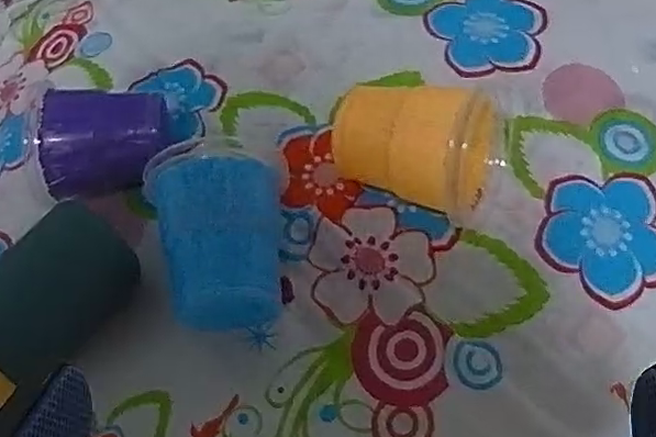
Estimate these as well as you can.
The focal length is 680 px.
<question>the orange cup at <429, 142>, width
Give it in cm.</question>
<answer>5.8 cm.</answer>
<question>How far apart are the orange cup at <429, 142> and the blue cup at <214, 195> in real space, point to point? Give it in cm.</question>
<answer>10.6 cm.</answer>
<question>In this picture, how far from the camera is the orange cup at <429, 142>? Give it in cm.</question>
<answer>32.6 cm.</answer>
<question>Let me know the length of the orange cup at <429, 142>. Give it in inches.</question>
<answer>3.4 in.</answer>
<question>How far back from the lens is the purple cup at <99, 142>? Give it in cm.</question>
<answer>36.3 cm.</answer>
